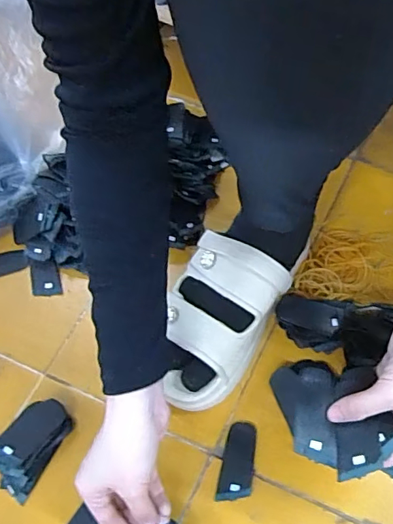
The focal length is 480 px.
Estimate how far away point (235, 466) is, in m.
0.474
